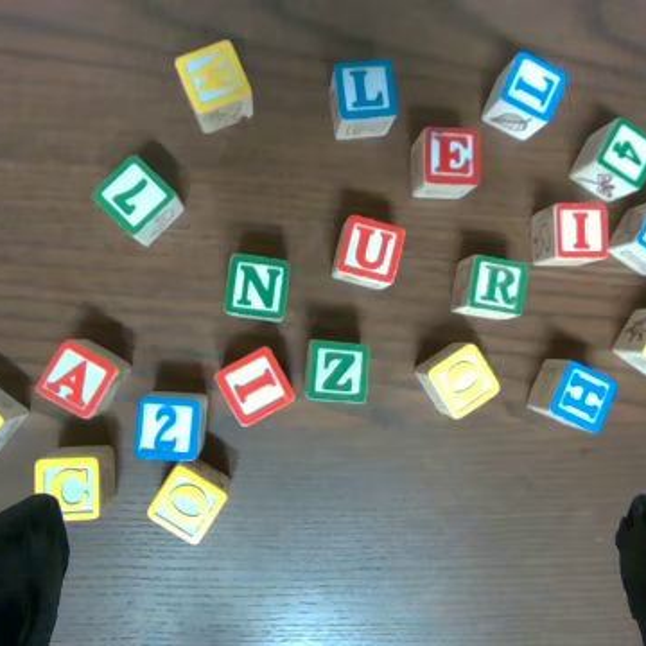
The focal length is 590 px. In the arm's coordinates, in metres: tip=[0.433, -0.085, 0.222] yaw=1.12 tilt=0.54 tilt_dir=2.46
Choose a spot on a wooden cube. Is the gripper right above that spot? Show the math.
Wooden cube: at (454, 374)
Where the gripper would land: (279, 411)
Offset right in the image ≈ 0.088 m
Offset up in the image ≈ 0.022 m
Image right, in the arm's axes = (cos(yaw), sin(yaw)) = (cos(1.12), sin(1.12)) = (0.436, 0.900)
Image up, in the arm's axes = (-sin(yaw), cos(yaw)) = (-0.900, 0.436)
Move = offset right · image right + offset up · image up = 0.088 · (0.436, 0.900) + 0.022 · (-0.900, 0.436) = (0.019, 0.089) m
New position = tip + move = (0.433, -0.085) + (0.019, 0.089) = (0.452, 0.004) m
Length of the move = √(0.019² + 0.089²) = 0.091 m
Lined up (within 0.02 m)? 0.091 ≥ 0.02, so no
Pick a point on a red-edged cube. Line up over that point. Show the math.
Red-edged cube: at (252, 379)
Where the gripper would land: (279, 411)
Offset right in the image ≈ -0.015 m
Offset up in the image ≈ 0.018 m
Image right, in the arm's axes = (cos(yaw), sin(yaw)) = (cos(1.12), sin(1.12)) = (0.436, 0.900)
Image up, in the arm's axes = (-sin(yaw), cos(yaw)) = (-0.900, 0.436)
Move = offset right · image right + offset up · image up = -0.015 · (0.436, 0.900) + 0.018 · (-0.900, 0.436) = (-0.023, -0.006) m
New position = tip + move = (0.433, -0.085) + (-0.023, -0.006) = (0.410, -0.091) m
Length of the move = √((-0.023)² + (-0.006)²) = 0.024 m
Lined up to begin with (within 0.02 m)? 0.024 ≥ 0.02, so no
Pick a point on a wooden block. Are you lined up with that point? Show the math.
Wooden block: at (523, 101)
Where the gripper would land: (279, 411)
Offset right in the image ≈ 0.125 m
Offset up in the image ≈ 0.167 m
Image right, in the arm's axes = (cos(yaw), sin(yaw)) = (cos(1.12), sin(1.12)) = (0.436, 0.900)
Image up, in the arm's axes = (-sin(yaw), cos(yaw)) = (-0.900, 0.436)
Move = offset right · image right + offset up · image up = 0.125 · (0.436, 0.900) + 0.167 · (-0.900, 0.436) = (-0.096, 0.185) m
New position = tip + move = (0.433, -0.085) + (-0.096, 0.185) = (0.337, 0.100) m
Length of the move = √((-0.096)² + 0.185²) = 0.208 m
Lined up (within 0.02 m)? 0.208 ≥ 0.02, so no
